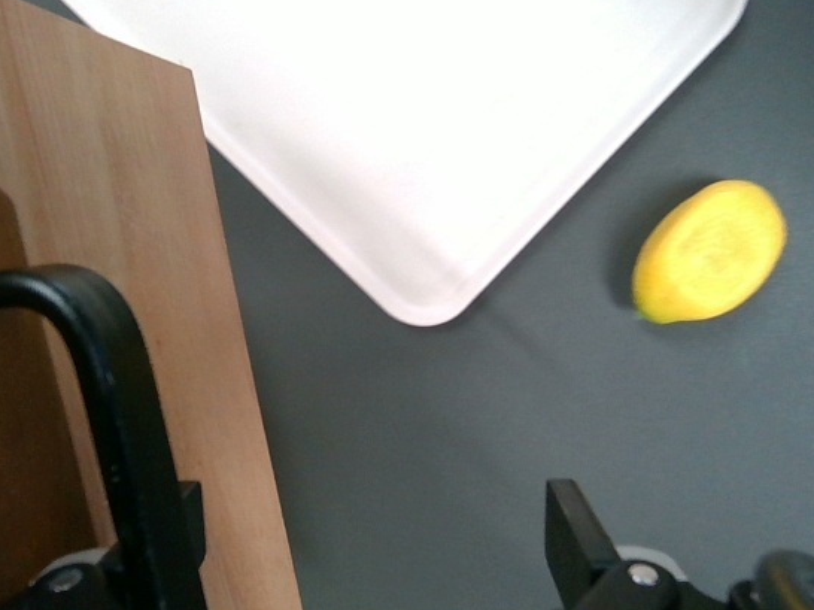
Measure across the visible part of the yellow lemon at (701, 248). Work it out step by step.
Physical size ≈ 5.7 cm
Edges: (673, 210), (741, 301)
Size in the image = √((741 − 673)² + (301 − 210)²) = 114 px
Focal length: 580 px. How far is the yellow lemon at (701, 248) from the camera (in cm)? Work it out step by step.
Depth = focal length × physical size / size in the image = 580 × 5.7 / 114 = 29.0 cm
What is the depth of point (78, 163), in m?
0.156
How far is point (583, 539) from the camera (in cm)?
10.9
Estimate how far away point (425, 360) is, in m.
0.371
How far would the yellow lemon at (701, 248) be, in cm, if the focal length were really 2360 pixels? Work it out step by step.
Depth = focal length × physical size / size in the image = 2360 × 5.7 / 114 = 118.0 cm
